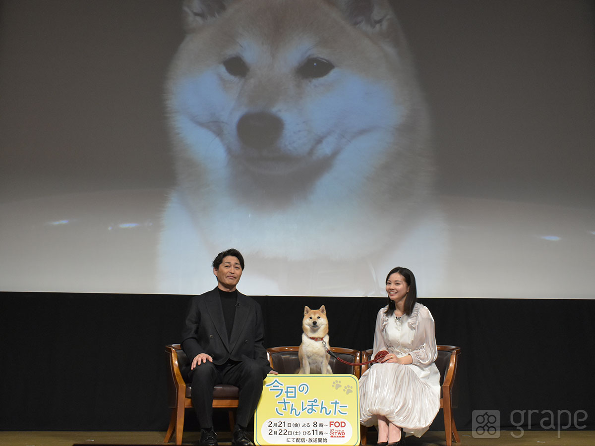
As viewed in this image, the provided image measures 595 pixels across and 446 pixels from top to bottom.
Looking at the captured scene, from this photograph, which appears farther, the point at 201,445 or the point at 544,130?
the point at 544,130

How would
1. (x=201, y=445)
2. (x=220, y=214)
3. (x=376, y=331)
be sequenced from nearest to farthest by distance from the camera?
(x=201, y=445) → (x=376, y=331) → (x=220, y=214)

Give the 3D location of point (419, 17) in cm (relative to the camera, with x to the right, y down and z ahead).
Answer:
(109, -184, 535)

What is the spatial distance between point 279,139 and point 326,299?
141cm

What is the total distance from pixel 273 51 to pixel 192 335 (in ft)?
8.68

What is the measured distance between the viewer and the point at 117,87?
5.06 metres

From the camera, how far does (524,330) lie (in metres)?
4.89

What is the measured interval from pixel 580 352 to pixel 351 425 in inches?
101

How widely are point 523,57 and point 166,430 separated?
14.5 feet

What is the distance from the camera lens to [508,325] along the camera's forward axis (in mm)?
4891

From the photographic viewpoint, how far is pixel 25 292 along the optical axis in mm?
4652

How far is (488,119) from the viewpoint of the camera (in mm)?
5250

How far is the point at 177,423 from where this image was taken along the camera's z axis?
373 centimetres

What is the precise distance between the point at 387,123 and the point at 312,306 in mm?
1728

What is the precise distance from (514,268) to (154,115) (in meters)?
3.33

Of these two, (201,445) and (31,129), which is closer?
(201,445)

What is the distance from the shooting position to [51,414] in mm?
4516

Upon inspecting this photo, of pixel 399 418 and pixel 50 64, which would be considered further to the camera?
pixel 50 64

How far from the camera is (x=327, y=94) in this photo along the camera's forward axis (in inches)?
202

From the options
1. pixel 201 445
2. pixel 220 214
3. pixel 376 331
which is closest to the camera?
pixel 201 445

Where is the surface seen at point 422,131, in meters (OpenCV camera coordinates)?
(1.09, -0.80, 5.20)

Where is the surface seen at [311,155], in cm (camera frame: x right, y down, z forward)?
(12, -57, 508)

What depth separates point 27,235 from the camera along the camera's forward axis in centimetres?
483
